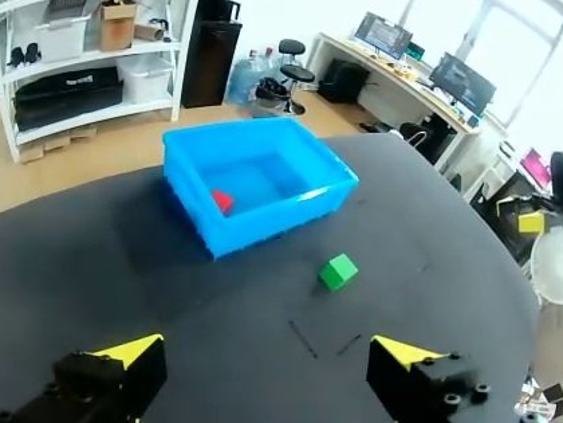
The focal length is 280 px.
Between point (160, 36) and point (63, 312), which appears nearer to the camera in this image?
point (63, 312)

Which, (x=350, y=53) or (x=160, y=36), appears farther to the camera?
(x=350, y=53)

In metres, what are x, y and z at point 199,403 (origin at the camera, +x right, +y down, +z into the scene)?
(-0.071, 0.166, 0.197)

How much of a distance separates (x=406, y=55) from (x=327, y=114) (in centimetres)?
142.5

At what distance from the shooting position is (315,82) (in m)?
2.81

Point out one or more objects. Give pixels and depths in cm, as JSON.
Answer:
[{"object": "box", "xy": [227, 231], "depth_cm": 28.1}]

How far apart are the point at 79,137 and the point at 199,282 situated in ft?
5.52

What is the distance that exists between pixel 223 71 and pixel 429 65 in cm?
253.2

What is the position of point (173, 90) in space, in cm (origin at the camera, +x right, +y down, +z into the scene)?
(-68.6, -80.2, 162.8)

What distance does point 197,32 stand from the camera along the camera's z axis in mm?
1512

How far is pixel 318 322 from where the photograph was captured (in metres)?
0.30

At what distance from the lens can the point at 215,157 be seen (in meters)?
0.41

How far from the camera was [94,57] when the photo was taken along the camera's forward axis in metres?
1.07

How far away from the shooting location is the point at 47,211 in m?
0.27

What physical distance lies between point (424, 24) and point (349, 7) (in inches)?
46.29

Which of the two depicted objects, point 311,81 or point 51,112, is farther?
point 311,81

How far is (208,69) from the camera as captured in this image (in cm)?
177.5

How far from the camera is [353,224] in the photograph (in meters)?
0.43
